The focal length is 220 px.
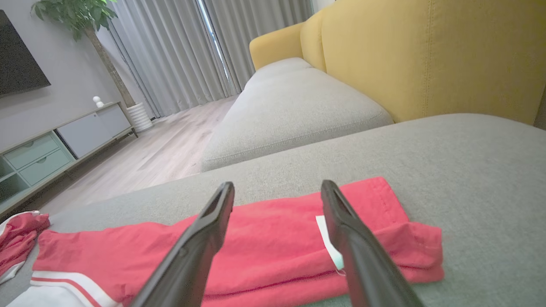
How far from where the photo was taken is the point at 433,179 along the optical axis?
0.234 m

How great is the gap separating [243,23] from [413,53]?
3320 mm

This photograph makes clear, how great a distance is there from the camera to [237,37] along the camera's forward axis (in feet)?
10.912

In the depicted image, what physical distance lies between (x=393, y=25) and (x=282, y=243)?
58.4 centimetres

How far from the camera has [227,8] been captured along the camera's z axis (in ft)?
10.414

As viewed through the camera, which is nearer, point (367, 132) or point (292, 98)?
point (367, 132)

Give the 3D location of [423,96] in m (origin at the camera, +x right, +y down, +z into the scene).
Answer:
(0.345, -0.131, 0.494)

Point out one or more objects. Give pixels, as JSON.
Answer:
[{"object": "white tag", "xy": [326, 240]}]

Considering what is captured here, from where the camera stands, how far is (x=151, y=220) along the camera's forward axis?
12.08 inches

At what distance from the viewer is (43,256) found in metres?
0.241

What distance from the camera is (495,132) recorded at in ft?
0.965

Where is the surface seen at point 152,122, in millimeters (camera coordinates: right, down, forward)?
(-1987, -510, 3598)

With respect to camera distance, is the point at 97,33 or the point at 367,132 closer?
the point at 367,132

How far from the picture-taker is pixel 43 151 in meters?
1.729

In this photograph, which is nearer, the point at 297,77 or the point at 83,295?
the point at 83,295

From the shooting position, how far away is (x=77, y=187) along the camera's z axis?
179.1 cm

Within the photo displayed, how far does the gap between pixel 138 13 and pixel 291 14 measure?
2.216m

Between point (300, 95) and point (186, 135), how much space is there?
5.750 ft
